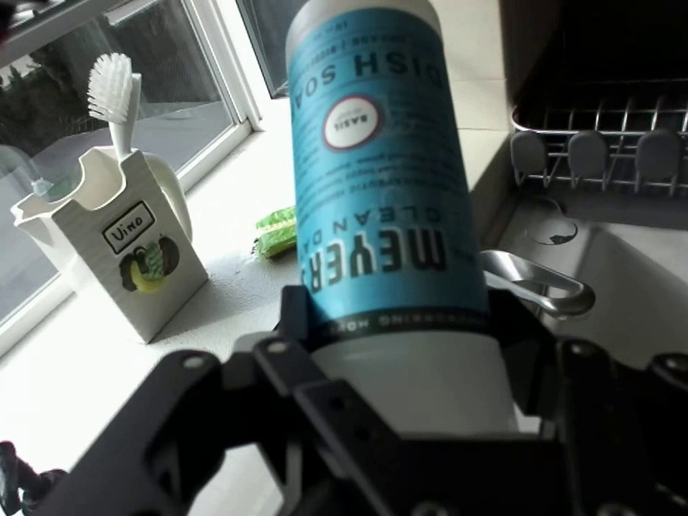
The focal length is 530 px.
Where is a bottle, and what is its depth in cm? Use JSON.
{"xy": [387, 244], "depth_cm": 14.1}
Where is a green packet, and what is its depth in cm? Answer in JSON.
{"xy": [275, 241], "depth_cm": 60.6}
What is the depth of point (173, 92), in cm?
84.2
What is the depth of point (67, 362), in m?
0.594
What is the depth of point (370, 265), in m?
0.140
